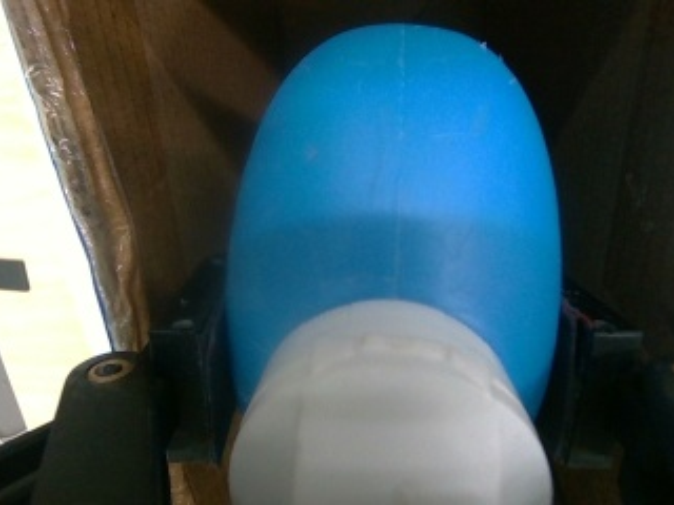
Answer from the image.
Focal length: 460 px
### From where this photo was taken, how far away is the blue bottle at pixel (x=394, y=198)? Use a full sentence.
The camera sees the blue bottle at pixel (x=394, y=198) at a depth of 7.1 cm.

### From where this photo was taken, how far away is the white cap at pixel (x=390, y=415)? Use a full sentence.
The camera's distance to the white cap at pixel (x=390, y=415) comes out to 5.4 cm.

### Find the depth of pixel (x=375, y=171). Use a full sentence.
The range from the camera to pixel (x=375, y=171) is 7.2 cm.

### Which is nearer to the camera, would you say: pixel (x=49, y=129) or pixel (x=359, y=457)? Use a full sentence.
Out of pixel (x=49, y=129) and pixel (x=359, y=457), closest to the camera is pixel (x=359, y=457).

### For this image, determine the depth of pixel (x=653, y=384). Use a full sentence.
Seen from the camera, pixel (x=653, y=384) lies at a depth of 6.7 cm.

### which is deeper pixel (x=637, y=196) or pixel (x=298, y=213)
Use a full sentence.
Of pixel (x=637, y=196) and pixel (x=298, y=213), the more remote from the camera is pixel (x=637, y=196).

### Distance of pixel (x=458, y=337) from the lens? Use a full sentence.
Seen from the camera, pixel (x=458, y=337) lies at a depth of 6.2 cm.

